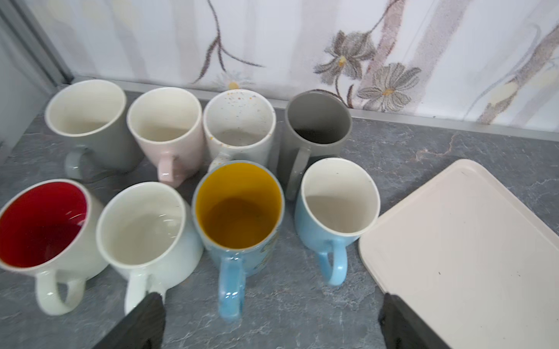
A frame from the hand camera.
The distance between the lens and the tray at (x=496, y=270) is 35.7 cm.
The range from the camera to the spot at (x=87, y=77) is 44.7 cm.
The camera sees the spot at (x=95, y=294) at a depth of 28.5 cm.
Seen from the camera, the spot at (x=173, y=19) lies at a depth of 37.2 cm.
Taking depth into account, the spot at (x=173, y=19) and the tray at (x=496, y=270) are 56.1 cm apart.
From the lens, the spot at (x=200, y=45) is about 40.5 cm away.
